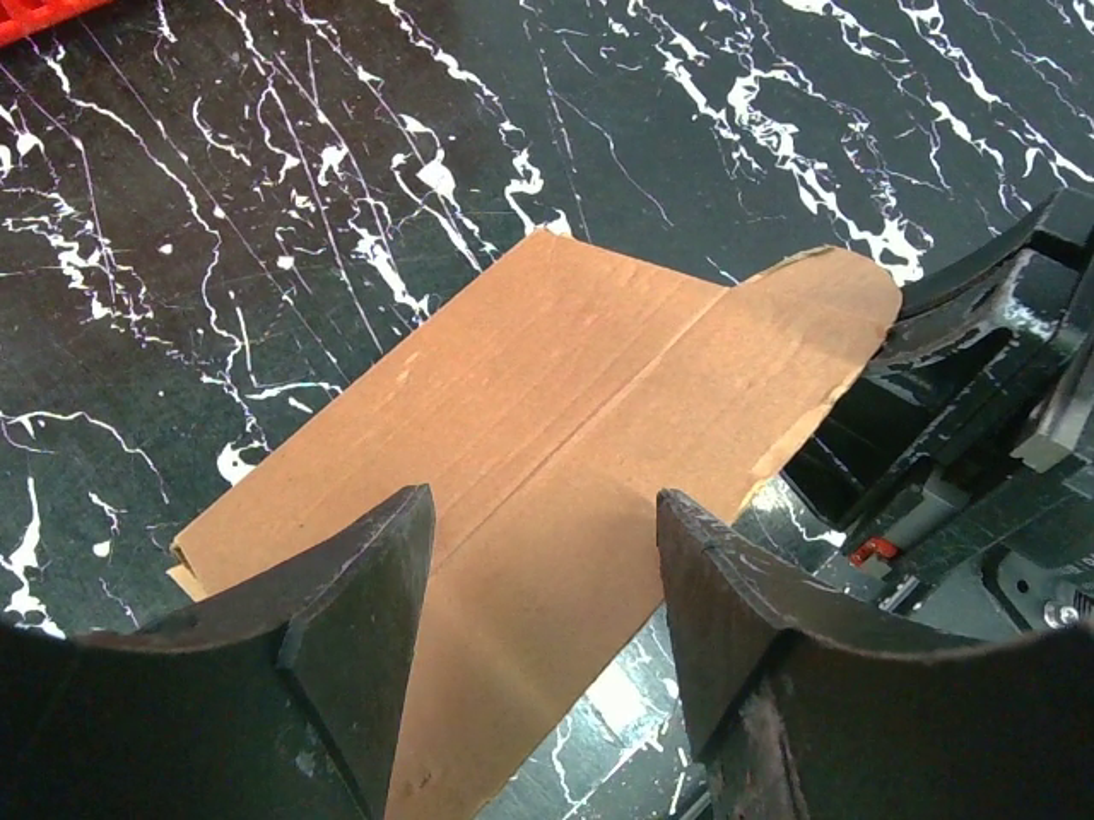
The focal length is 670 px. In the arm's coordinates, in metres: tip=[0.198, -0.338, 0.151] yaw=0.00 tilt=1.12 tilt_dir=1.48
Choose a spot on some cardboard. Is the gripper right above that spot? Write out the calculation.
Cardboard: pixel (587, 380)
Going straight down, the gripper lands at: (525, 512)
Gap right in the image ≈ 0.020 m
Gap up in the image ≈ 0.041 m
Image right, in the arm's axes = (cos(yaw), sin(yaw)) = (cos(0.00), sin(0.00)) = (1.000, 0.000)
Image up, in the arm's axes = (-sin(yaw), cos(yaw)) = (0.000, 1.000)
Move = gap right × image right + gap up × image up = 0.020 × (1.000, 0.000) + 0.041 × (0.000, 1.000) = (0.020, 0.041) m
Goal = tip + move = (0.198, -0.338) + (0.020, 0.041) = (0.218, -0.297) m
Length of the move = √(0.020² + 0.041²) = 0.046 m
Lined up (within 0.02 m)? 0.046 ≥ 0.02, so no
